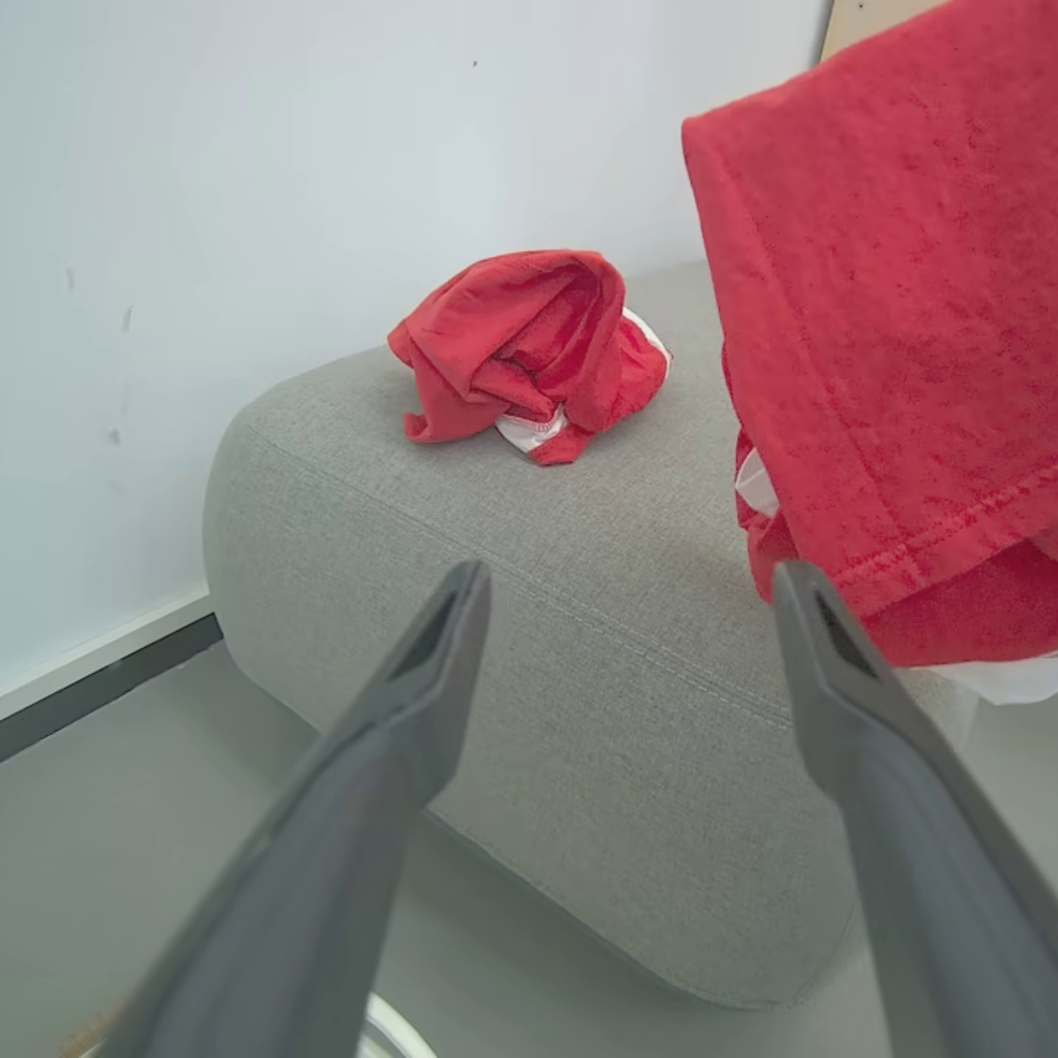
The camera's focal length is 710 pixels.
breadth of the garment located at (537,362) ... 169 mm
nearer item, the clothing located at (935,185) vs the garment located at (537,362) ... the clothing
